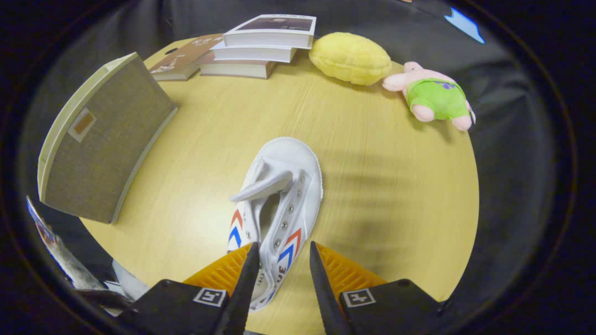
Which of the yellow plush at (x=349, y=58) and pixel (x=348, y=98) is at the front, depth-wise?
the yellow plush at (x=349, y=58)

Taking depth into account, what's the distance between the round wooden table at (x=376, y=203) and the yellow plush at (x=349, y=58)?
284 mm

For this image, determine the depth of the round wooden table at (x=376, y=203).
237 mm

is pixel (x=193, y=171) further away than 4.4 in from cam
yes

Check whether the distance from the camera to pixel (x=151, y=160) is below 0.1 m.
no

